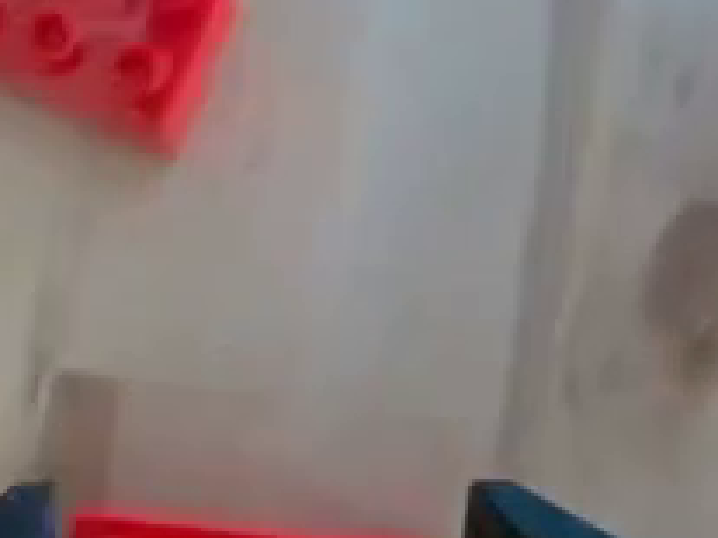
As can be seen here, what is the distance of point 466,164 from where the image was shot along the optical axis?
0.695ft

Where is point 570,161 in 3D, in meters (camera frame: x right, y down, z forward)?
(0.037, -0.019, 0.213)

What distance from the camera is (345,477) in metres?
0.203

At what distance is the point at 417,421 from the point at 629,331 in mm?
41

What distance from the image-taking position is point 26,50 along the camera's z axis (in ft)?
0.615

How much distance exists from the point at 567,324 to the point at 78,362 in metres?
0.089

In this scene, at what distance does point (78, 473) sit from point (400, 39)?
0.099m

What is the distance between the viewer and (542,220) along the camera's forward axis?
21.2 cm

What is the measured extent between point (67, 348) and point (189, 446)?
2.9cm

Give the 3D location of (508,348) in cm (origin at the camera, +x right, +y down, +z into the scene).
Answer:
(2.6, 1.5, 20.8)

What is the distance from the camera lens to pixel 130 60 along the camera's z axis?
19.0 cm

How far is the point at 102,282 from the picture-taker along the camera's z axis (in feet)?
0.670

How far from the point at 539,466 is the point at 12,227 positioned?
10.6cm

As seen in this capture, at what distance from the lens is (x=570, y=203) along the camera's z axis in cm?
21.2

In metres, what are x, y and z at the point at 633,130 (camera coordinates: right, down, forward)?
(0.048, -0.024, 0.215)

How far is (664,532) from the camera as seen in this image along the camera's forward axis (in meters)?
0.207

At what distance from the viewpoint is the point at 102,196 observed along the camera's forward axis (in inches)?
8.12

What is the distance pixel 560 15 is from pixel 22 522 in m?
0.156
